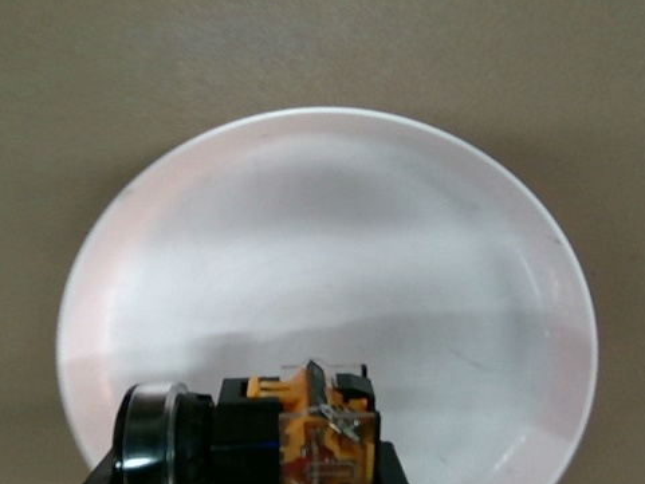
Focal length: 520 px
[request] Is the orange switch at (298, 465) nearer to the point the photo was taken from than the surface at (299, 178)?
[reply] yes
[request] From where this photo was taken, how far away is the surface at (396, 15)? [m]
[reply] 0.17 m
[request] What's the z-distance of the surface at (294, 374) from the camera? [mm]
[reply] 146 mm
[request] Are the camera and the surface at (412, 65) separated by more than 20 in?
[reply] no
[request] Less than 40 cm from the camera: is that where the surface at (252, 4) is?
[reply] yes
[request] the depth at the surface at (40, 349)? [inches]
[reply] 8 in
